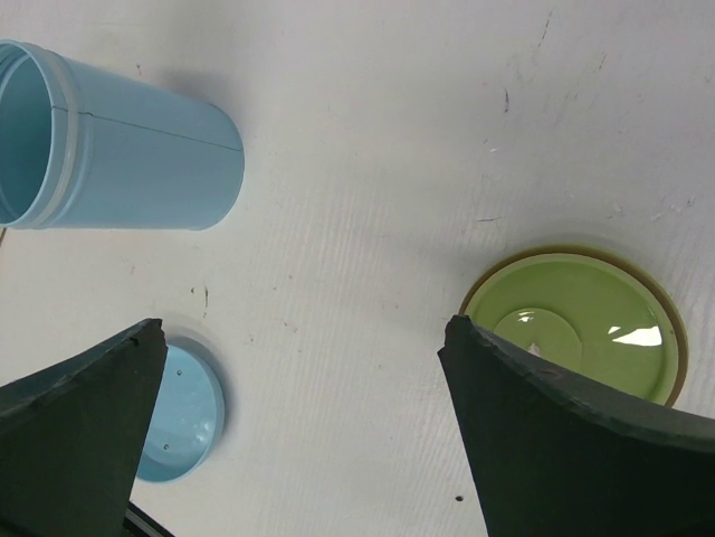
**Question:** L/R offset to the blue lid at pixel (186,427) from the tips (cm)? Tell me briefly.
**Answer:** Maybe 10.2 centimetres left.

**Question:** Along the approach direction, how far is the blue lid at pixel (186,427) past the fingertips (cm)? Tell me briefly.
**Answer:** The blue lid at pixel (186,427) is 7.8 centimetres ahead.

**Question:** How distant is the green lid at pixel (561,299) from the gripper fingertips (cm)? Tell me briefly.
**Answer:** My estimate: 17.6 centimetres.

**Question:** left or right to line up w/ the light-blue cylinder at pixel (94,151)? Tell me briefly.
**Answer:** Left for the light-blue cylinder at pixel (94,151).

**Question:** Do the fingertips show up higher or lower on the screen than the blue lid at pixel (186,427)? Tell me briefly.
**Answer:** The fingertips are higher in the picture.

